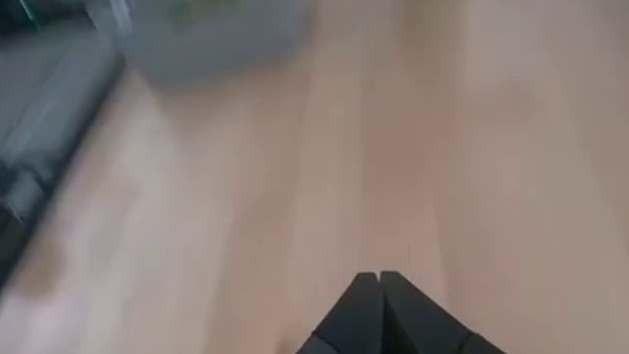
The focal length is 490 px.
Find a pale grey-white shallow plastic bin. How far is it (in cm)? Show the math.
Position in the image: (210, 18)
Edges: (95, 22), (303, 22)
Span in the image = 303 - 95 = 208 px
Real span ≈ 19.5 cm
Distance from the camera = focal length × real span / span in the image = 490 × 19.5 / 208 = 45.9 cm
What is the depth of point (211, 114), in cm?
43.8
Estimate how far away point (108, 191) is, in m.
0.41
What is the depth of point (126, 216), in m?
0.38
